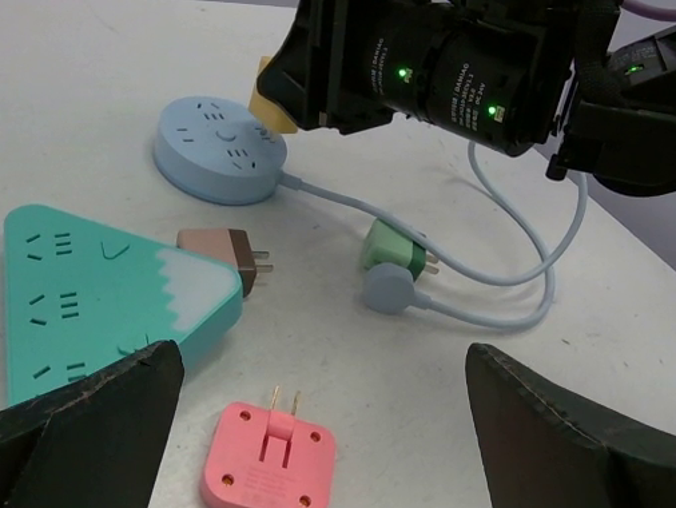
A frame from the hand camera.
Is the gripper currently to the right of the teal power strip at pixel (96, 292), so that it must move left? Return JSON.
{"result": true}

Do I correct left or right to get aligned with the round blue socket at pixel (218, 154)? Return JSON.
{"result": "left"}

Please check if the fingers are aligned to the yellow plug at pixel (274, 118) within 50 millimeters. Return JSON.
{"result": false}

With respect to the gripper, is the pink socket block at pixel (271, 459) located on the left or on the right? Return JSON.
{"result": "left"}

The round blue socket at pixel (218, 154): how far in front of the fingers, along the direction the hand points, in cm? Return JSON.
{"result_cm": 24.4}

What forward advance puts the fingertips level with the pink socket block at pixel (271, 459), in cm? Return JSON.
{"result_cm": 2.3}

